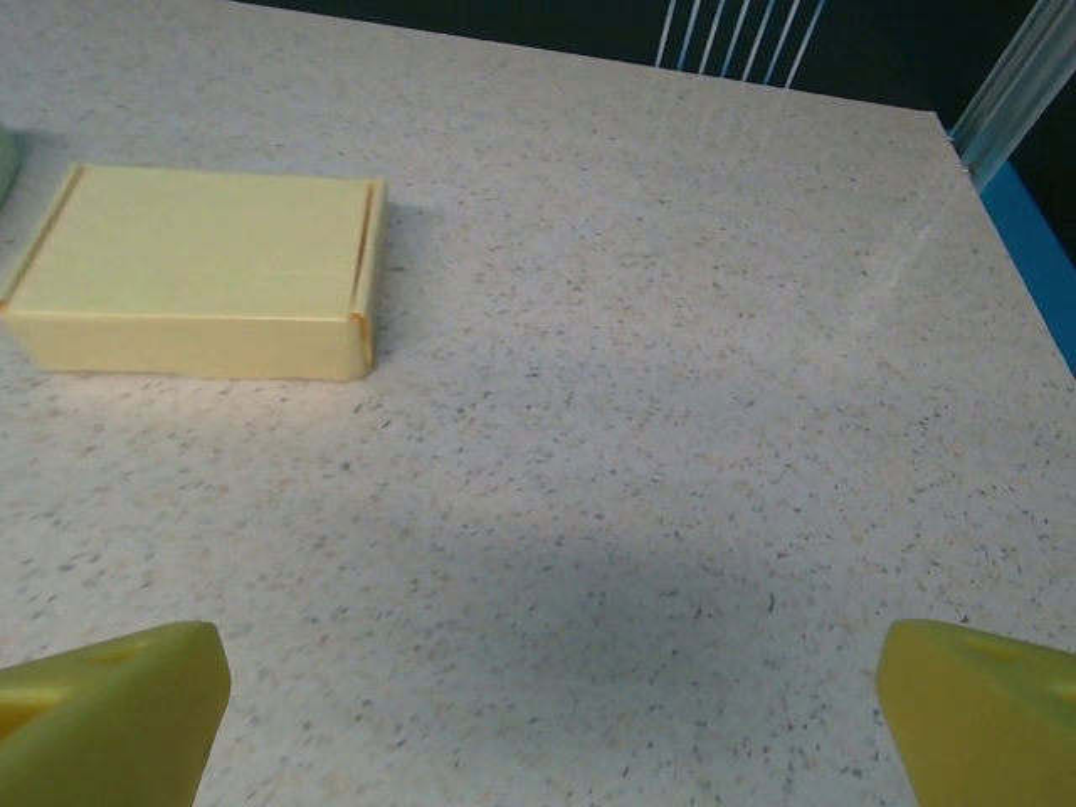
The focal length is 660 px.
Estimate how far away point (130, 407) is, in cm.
29.6
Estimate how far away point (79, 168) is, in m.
0.324
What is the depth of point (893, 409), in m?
0.348
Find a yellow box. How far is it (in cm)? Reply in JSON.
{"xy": [158, 269], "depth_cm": 29.0}
